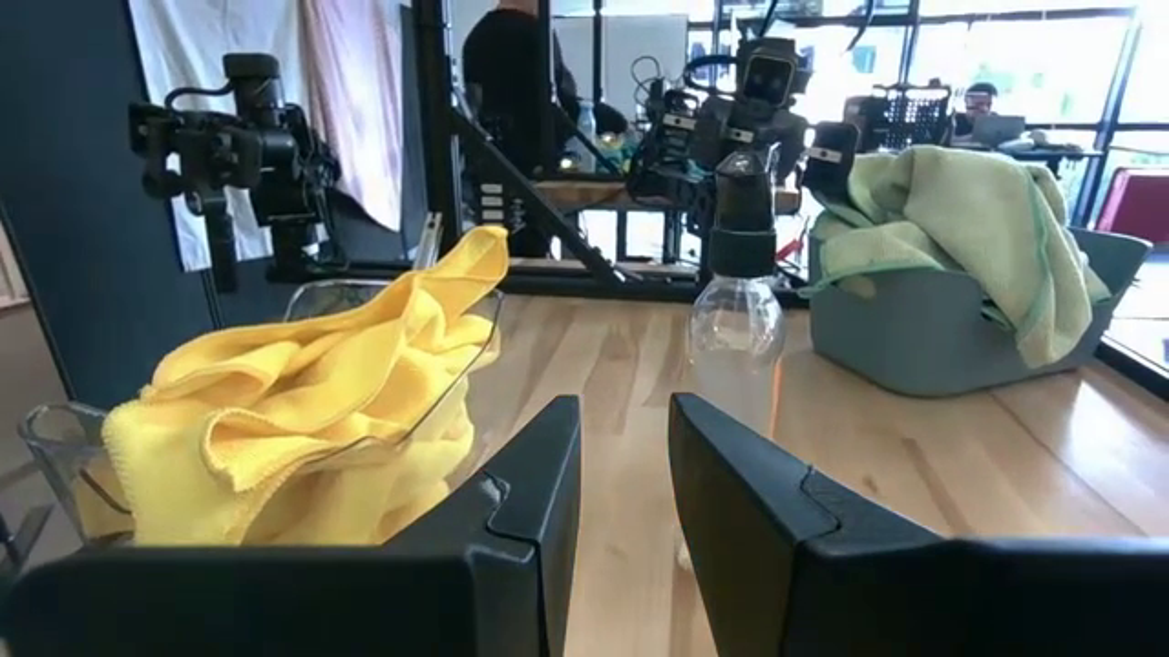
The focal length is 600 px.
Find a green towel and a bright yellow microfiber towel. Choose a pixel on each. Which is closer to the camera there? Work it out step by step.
Green towel: at (959, 210), depth ≈ 46.8 cm
Bright yellow microfiber towel: at (262, 455), depth ≈ 22.1 cm
Comparison: 22.1 < 46.8
Closer: bright yellow microfiber towel
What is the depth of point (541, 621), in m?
0.060
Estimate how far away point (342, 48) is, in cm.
323.2
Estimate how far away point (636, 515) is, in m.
0.372
